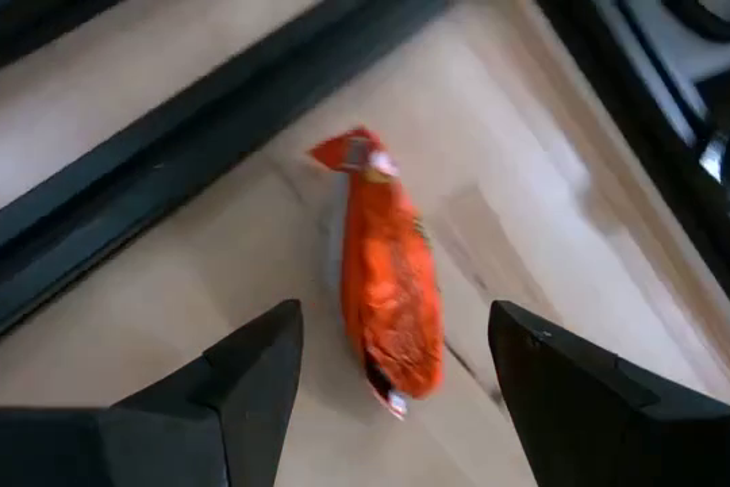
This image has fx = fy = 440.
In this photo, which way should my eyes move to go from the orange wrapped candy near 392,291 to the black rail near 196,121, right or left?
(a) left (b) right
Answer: (a) left
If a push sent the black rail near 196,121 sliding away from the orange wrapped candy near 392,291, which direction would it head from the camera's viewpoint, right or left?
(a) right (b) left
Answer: (b) left
